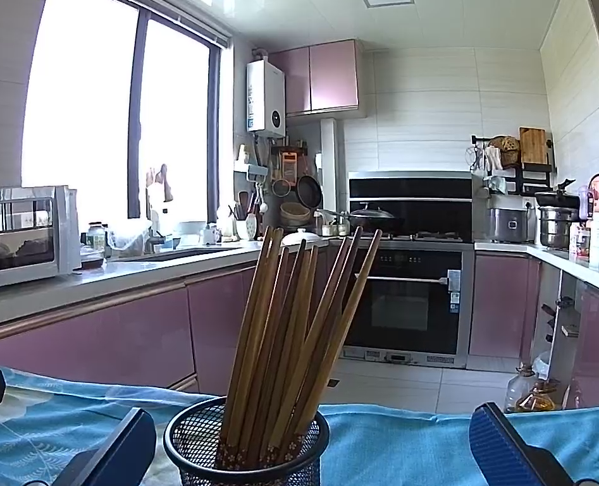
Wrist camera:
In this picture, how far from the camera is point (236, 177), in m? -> 2.49 meters
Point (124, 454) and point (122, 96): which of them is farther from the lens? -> Point (122, 96)
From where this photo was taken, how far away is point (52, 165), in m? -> 1.38 meters
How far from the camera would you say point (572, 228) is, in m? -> 1.56 meters
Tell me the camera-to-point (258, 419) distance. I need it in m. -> 0.21 meters
